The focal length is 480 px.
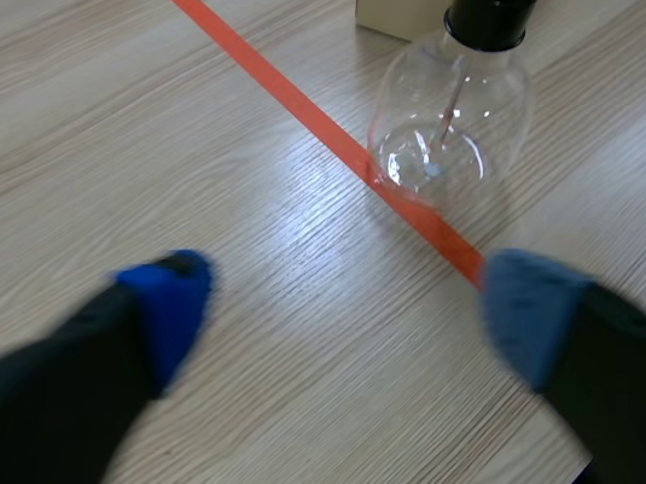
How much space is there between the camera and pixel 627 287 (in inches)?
11.59

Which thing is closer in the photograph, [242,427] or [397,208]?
[242,427]

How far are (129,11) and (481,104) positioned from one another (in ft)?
1.042

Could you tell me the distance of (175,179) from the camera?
0.326m

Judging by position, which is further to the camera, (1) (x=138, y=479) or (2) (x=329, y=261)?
(2) (x=329, y=261)

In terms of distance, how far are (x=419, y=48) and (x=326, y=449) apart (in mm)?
222

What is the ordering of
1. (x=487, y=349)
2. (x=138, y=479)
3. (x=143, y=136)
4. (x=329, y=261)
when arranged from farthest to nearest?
1. (x=143, y=136)
2. (x=329, y=261)
3. (x=487, y=349)
4. (x=138, y=479)

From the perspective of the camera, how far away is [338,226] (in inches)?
12.23

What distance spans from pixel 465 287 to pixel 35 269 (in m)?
0.270

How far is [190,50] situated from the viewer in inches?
15.12

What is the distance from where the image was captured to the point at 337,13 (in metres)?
0.404

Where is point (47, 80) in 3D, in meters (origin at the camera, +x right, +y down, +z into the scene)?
(-0.217, -0.128, 0.368)

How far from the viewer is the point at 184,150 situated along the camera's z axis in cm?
33.8

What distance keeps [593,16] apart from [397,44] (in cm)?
17.1

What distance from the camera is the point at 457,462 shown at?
0.248 m

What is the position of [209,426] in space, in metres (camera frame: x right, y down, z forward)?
(-0.062, 0.101, 0.254)

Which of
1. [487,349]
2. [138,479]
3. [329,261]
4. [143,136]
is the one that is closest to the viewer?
[138,479]

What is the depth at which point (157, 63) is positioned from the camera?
1.235 ft

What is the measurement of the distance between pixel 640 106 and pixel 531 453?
27.3cm

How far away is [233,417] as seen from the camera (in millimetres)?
257

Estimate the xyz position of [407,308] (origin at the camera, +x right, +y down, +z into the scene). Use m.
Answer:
(0.051, 0.040, 0.286)

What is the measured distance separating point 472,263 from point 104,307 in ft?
0.823
